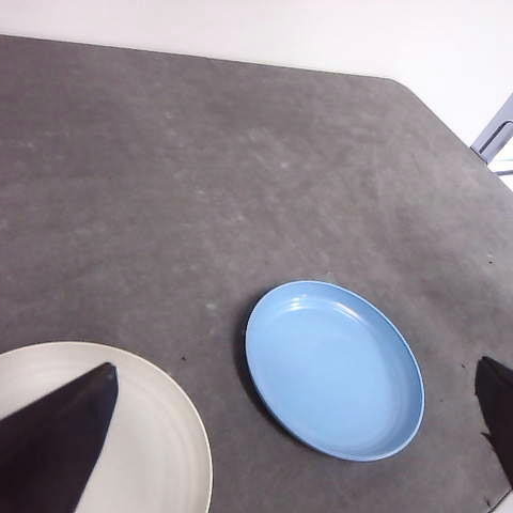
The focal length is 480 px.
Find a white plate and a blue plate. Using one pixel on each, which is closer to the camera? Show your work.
White plate: at (153, 438), depth ≈ 38.5 cm
Blue plate: at (333, 369), depth ≈ 49.7 cm
Comparison: 38.5 < 49.7
Closer to the camera: white plate
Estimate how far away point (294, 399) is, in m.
0.45
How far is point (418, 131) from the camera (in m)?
1.02
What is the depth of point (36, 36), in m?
0.67
